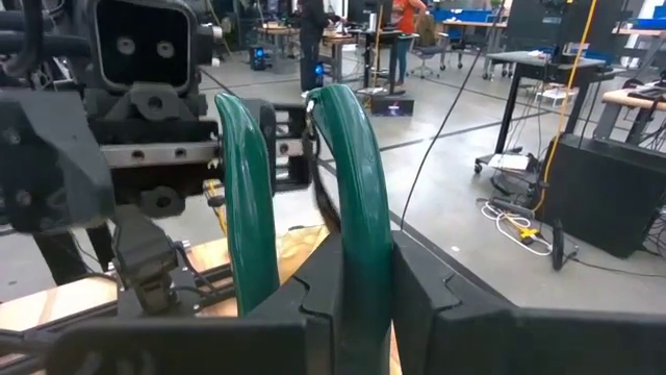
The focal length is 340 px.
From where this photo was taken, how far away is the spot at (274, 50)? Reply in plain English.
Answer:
Measured from the camera, the spot at (274, 50) is 20 ft away.
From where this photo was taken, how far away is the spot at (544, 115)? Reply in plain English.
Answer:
Measured from the camera, the spot at (544, 115) is 13 ft away.
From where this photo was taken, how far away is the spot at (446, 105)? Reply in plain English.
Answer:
Measured from the camera, the spot at (446, 105) is 16 ft away.
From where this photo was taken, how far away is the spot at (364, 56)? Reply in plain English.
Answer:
Measured from the camera, the spot at (364, 56) is 16 ft away.
